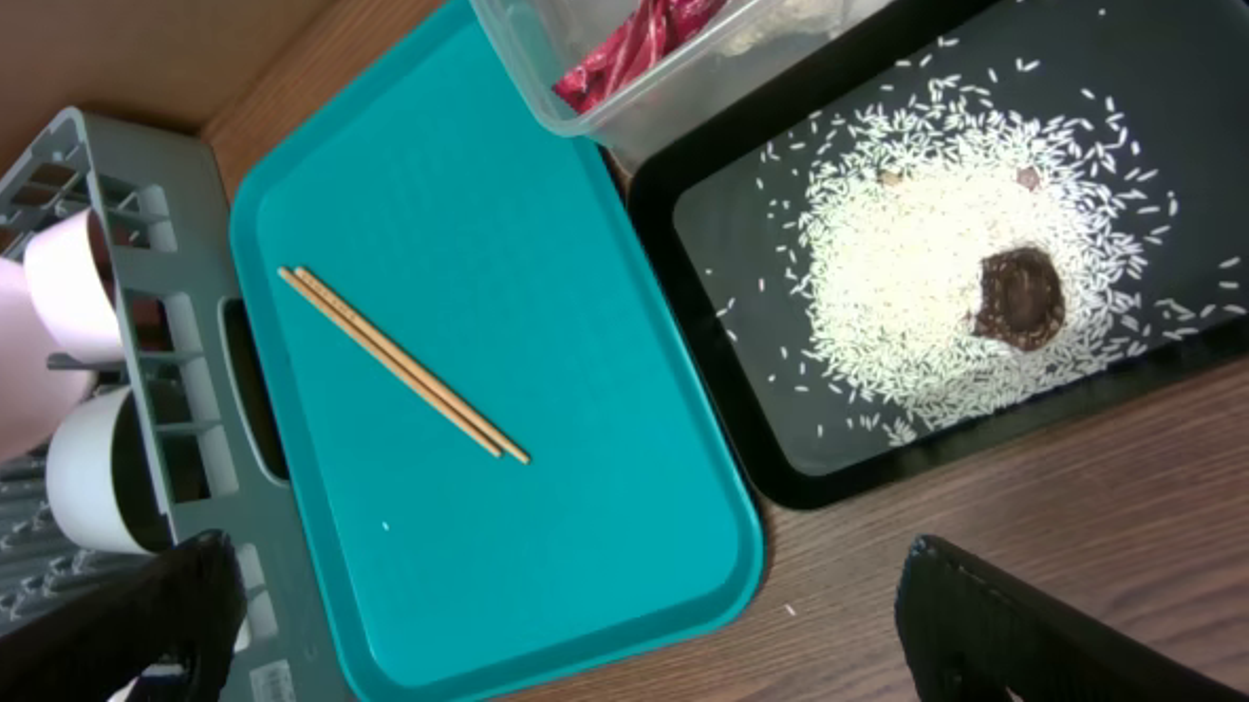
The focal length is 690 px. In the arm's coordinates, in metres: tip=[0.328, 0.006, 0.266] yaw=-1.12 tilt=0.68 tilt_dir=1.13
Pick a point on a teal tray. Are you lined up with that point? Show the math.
Teal tray: at (514, 574)
Going straight down, the gripper lands at: (821, 432)
Offset right in the image: about -0.177 m
Offset up in the image: about -0.092 m
Image right, in the arm's axes = (cos(yaw), sin(yaw)) = (cos(-1.12), sin(-1.12)) = (0.436, -0.900)
Image up, in the arm's axes = (-sin(yaw), cos(yaw)) = (0.900, 0.436)
Move = offset right * image right + offset up * image up = -0.177 * (0.436, -0.900) + (-0.092) * (0.900, 0.436) = (-0.160, 0.119) m
New position = tip + move = (0.328, 0.006) + (-0.160, 0.119) = (0.168, 0.125) m
Length of the move = sqrt((-0.160)^2 + 0.119^2) = 0.199 m
Lined up (within 0.02 m)? 0.199 >= 0.02, so no
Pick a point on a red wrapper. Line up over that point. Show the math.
Red wrapper: at (668, 15)
Going straight down, the gripper lands at: (821, 432)
Offset right in the image: about -0.056 m
Offset up in the image: about 0.196 m
Image right, in the arm's axes = (cos(yaw), sin(yaw)) = (cos(-1.12), sin(-1.12)) = (0.436, -0.900)
Image up, in the arm's axes = (-sin(yaw), cos(yaw)) = (0.900, 0.436)
Move = offset right * image right + offset up * image up = -0.056 * (0.436, -0.900) + 0.196 * (0.900, 0.436) = (0.152, 0.136) m
New position = tip + move = (0.328, 0.006) + (0.152, 0.136) = (0.480, 0.142) m
Length of the move = sqrt(0.152^2 + 0.136^2) = 0.204 m
Lined up before moving (within 0.02 m)? 0.204 >= 0.02, so no
